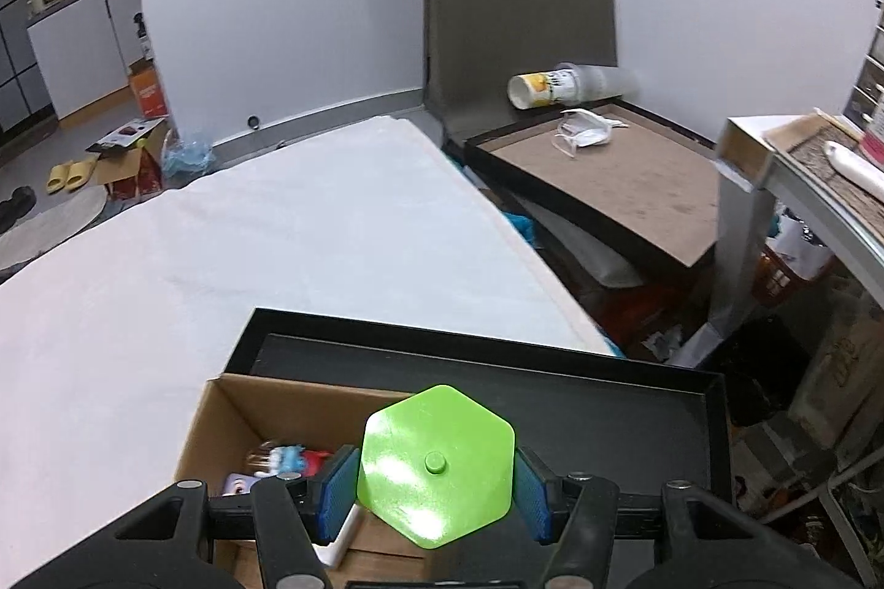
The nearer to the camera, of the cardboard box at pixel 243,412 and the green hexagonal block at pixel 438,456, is the green hexagonal block.
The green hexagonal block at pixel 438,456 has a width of 5.1 cm.
